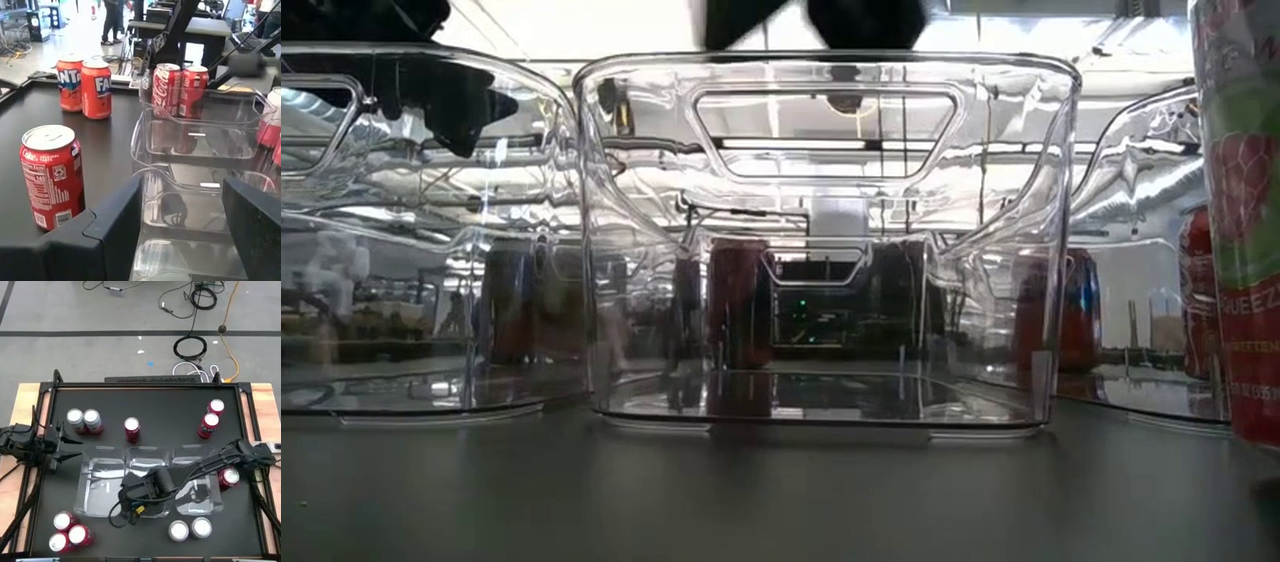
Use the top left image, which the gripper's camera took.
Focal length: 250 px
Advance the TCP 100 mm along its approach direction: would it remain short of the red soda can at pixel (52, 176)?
Yes
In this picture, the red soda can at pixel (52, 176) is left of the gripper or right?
That's left.
